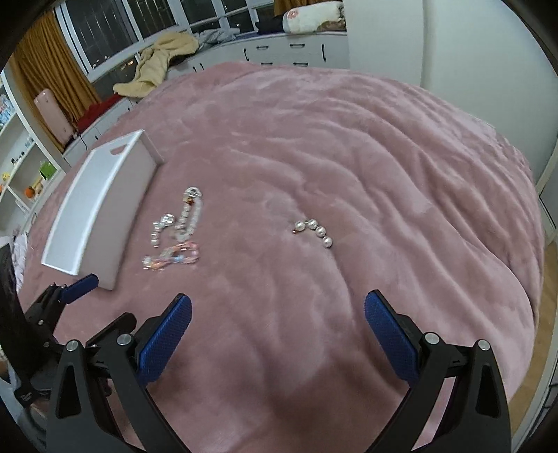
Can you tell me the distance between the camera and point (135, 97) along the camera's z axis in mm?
1175

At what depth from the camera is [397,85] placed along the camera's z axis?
37.1 cm

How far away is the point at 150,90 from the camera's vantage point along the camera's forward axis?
3.937 feet

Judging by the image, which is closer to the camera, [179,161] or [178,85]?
[179,161]

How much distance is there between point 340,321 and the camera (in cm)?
18.4

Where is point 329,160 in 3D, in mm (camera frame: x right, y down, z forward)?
(71, -103, 290)

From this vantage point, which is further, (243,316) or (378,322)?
(243,316)

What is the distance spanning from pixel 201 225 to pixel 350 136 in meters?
0.27

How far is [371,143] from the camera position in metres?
0.28

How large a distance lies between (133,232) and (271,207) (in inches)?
10.18

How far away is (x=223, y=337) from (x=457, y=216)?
1.007 feet

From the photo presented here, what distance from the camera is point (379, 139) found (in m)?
0.28

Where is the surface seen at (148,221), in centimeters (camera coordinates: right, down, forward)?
(-22.6, -1.8, 32.1)

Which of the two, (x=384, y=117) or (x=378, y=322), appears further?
(x=384, y=117)

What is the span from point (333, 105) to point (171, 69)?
179.2cm

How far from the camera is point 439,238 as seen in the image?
0.19m

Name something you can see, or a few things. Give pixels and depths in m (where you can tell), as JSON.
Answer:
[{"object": "pink plush cover", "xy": [348, 156], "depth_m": 0.284}, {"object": "white bead bracelet", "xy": [190, 214]}, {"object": "pearl string", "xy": [315, 229]}, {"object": "pearl earring", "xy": [160, 227], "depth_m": 0.309}, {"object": "colourful bead bracelet", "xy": [174, 259]}, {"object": "empty white tray", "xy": [93, 206]}]

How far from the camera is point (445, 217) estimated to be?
0.673 ft
